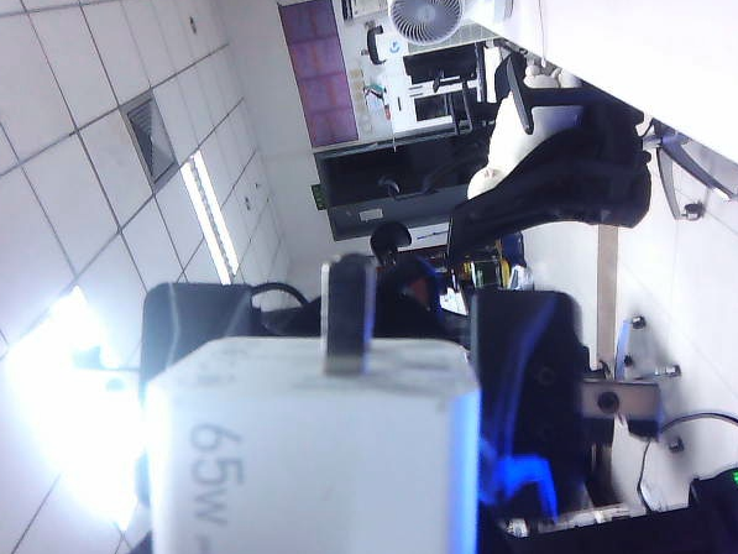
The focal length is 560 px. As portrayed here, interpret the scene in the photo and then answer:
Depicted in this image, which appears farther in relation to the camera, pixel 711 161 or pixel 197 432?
pixel 711 161

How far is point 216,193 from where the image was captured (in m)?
5.282

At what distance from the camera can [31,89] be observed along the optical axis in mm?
2901

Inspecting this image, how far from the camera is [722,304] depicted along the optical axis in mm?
2165

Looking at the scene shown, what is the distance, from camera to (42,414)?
2.631 m

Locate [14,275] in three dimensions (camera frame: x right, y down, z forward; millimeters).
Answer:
(-1605, -8, 2598)

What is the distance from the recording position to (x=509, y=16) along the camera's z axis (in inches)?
57.54

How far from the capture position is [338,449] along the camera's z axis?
0.259ft

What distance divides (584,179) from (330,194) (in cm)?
513.5

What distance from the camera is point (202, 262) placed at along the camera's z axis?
4.719 meters

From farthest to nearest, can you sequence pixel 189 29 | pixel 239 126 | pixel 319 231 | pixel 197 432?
pixel 319 231
pixel 239 126
pixel 189 29
pixel 197 432

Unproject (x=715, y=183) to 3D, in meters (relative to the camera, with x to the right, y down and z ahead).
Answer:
(1.174, -0.317, 1.889)

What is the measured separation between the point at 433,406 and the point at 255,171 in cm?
658.0

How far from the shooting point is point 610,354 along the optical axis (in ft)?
11.968

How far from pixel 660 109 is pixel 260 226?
19.323 feet

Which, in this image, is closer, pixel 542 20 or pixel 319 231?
pixel 542 20

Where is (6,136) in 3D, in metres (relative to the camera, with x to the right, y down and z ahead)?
(-1.690, -0.655, 2.680)

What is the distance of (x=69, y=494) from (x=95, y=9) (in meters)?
2.872

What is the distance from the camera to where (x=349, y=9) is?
6.169 meters

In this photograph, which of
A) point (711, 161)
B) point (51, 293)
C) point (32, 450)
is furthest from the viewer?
point (51, 293)

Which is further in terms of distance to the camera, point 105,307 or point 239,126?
point 239,126

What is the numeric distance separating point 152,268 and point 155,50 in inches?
69.46

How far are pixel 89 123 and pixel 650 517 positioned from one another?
11.950 ft
